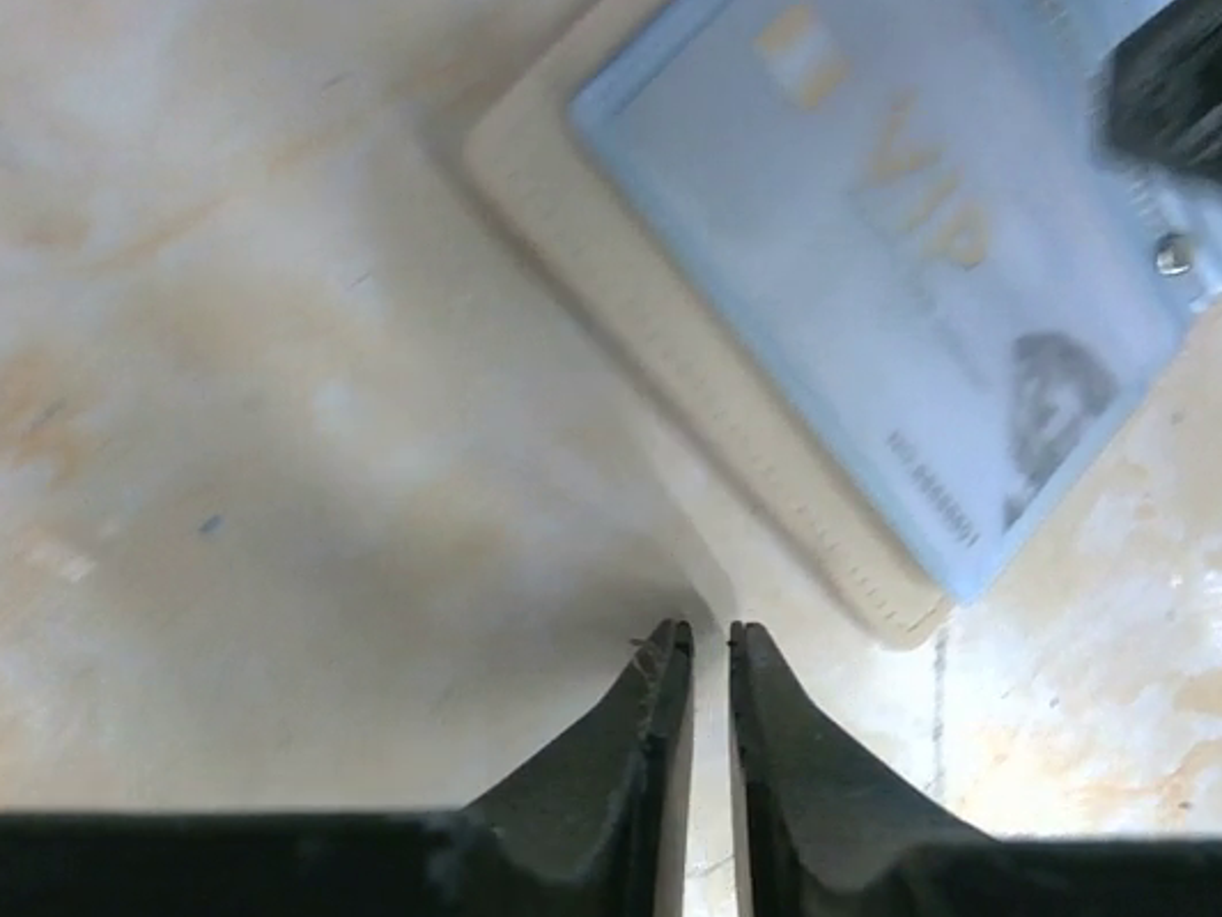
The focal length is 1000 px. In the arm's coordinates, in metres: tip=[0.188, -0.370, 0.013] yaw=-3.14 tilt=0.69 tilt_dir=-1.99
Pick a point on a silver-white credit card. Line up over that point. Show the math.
Silver-white credit card: at (834, 118)
Going straight down, the gripper lands at: (691, 632)
Offset right in the image ≈ 0.019 m
Offset up in the image ≈ 0.076 m
Image right, in the arm's axes = (cos(yaw), sin(yaw)) = (cos(-3.14), sin(-3.14)) = (-1.000, -0.002)
Image up, in the arm's axes = (-sin(yaw), cos(yaw)) = (0.002, -1.000)
Move = offset right * image right + offset up * image up = 0.019 * (-1.000, -0.002) + 0.076 * (0.002, -1.000) = (-0.019, -0.076) m
Goal = tip + move = (0.188, -0.370) + (-0.019, -0.076) = (0.169, -0.446) m
Length of the move = sqrt((-0.019)^2 + (-0.076)^2) = 0.078 m
Lined up before moving (within 0.02 m)? 0.078 >= 0.02, so no
